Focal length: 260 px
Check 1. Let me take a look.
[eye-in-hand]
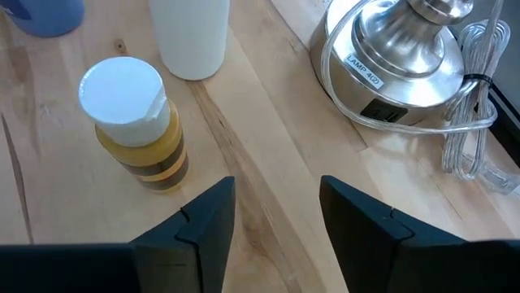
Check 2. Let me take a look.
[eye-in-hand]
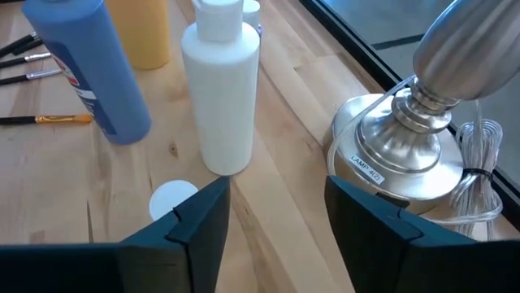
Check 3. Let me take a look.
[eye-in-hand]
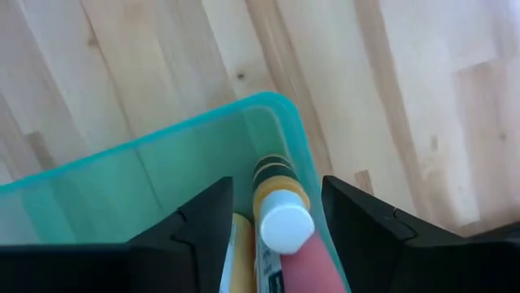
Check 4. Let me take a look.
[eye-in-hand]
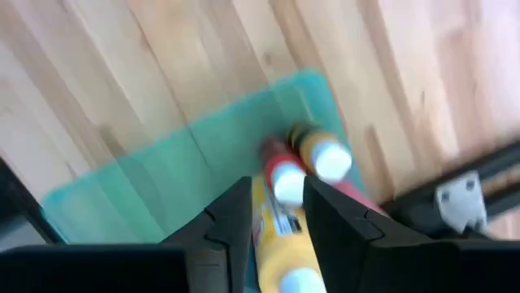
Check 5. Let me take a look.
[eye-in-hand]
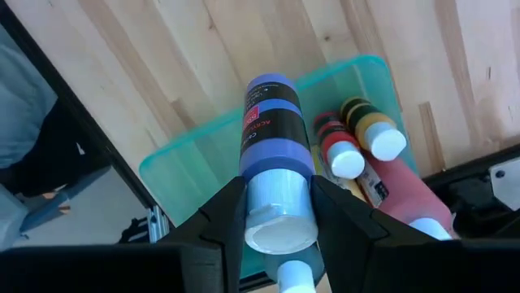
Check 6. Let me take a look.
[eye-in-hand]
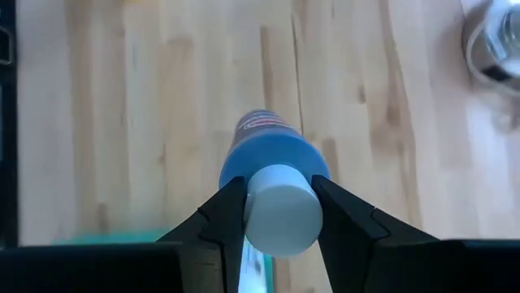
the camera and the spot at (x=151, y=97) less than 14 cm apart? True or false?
false
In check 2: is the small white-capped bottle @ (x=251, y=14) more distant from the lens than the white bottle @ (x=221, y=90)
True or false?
true
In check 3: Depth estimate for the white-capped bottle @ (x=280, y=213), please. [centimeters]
roughly 13.0 cm
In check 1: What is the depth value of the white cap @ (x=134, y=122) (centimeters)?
roughly 8.6 cm
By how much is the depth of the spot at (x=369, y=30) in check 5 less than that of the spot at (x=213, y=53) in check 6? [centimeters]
8.0 cm
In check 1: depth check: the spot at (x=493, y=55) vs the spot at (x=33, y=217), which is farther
the spot at (x=493, y=55)
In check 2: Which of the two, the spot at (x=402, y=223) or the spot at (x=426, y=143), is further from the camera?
the spot at (x=426, y=143)
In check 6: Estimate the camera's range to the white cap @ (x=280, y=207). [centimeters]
roughly 8.8 cm
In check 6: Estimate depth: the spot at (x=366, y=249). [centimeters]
roughly 6.2 cm
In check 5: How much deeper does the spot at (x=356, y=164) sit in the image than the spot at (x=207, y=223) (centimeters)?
roughly 14.7 cm
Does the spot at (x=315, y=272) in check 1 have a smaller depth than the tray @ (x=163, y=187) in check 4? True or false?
true
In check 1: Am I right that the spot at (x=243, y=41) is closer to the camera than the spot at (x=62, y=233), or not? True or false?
false
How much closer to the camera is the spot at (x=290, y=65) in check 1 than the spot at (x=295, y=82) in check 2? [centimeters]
11.5 cm
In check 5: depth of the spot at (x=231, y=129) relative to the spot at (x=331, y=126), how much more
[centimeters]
roughly 6.0 cm
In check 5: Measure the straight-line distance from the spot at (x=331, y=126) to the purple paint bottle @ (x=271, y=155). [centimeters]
roughly 16.6 cm
